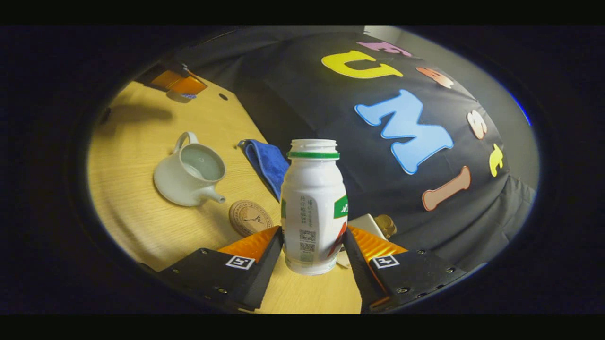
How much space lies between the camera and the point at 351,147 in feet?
1.588

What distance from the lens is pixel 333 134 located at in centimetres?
49.2

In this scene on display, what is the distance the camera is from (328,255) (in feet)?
0.397

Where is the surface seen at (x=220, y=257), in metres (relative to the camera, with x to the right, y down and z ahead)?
(-0.055, 0.058, 0.068)

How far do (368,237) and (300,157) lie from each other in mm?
101

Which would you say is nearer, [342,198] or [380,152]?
[342,198]

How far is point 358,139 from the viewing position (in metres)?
0.472

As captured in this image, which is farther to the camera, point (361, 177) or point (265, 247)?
point (361, 177)

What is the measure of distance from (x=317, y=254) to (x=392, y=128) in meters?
0.548

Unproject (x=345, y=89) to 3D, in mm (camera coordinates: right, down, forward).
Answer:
(178, -433, 444)

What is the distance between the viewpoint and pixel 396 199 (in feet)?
1.545

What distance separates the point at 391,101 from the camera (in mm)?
393

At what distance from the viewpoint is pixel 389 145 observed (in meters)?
0.444

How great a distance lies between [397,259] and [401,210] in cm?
54.1

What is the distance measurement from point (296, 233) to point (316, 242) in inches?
0.78

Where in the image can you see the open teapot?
(190, 170)

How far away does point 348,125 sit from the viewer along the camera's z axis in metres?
0.471

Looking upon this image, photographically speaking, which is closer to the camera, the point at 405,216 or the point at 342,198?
the point at 342,198
